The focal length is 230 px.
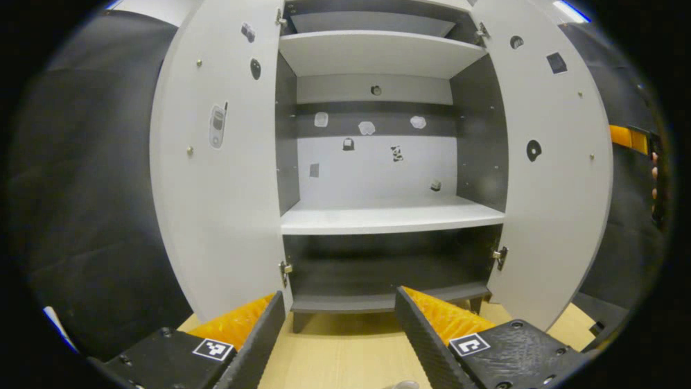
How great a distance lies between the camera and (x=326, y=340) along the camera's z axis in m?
0.406

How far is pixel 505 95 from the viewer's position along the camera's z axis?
0.319 metres

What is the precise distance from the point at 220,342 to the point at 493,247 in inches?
19.35

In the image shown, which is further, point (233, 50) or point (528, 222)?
point (528, 222)

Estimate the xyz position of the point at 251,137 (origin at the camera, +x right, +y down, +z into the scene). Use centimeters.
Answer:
(-12.2, -8.5, 26.3)

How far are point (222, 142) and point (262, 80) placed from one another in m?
0.160

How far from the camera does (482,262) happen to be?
422mm

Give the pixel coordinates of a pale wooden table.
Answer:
(328, 373)

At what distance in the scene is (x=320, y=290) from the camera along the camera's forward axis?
1.442 feet

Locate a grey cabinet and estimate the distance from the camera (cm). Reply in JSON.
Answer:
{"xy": [382, 55], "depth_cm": 43.9}

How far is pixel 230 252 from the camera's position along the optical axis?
0.202m

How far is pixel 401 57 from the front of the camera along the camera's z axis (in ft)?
1.462

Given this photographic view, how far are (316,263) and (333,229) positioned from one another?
0.811ft

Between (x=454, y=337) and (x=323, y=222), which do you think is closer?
(x=454, y=337)

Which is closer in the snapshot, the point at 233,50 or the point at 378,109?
the point at 233,50

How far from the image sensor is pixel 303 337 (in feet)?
1.356

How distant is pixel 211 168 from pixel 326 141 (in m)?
0.458

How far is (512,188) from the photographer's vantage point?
13.22 inches

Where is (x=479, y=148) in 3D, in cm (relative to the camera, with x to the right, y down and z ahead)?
(33.7, -13.1, 47.1)
